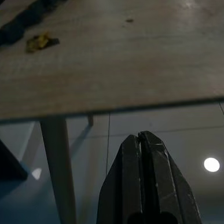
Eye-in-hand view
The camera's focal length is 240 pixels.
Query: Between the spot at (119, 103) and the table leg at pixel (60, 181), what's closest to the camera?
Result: It looks like the spot at (119, 103) is nearer.
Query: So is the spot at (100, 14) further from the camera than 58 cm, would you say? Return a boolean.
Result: false
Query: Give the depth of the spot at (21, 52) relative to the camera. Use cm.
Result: 35.5 cm.
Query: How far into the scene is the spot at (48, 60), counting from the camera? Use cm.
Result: 32.1 cm from the camera.
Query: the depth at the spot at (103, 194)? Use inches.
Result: Estimated at 3.0 in.
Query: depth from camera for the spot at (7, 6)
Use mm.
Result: 523 mm or so.
